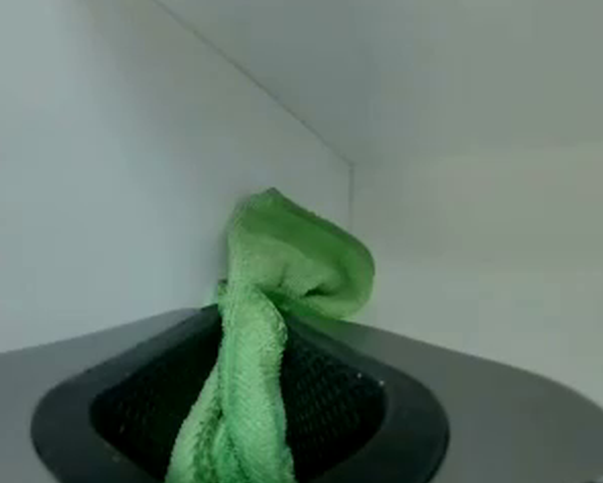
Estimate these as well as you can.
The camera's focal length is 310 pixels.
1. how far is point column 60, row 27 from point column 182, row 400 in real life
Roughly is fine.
about 118mm
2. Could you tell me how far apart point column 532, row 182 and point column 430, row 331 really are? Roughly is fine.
about 109mm
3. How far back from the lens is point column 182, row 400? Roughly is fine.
about 91mm
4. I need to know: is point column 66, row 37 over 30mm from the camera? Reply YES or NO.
YES
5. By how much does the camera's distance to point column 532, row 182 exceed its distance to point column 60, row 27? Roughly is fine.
about 115mm
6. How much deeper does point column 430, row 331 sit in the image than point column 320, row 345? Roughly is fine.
about 106mm
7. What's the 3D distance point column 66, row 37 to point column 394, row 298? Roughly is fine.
about 216mm
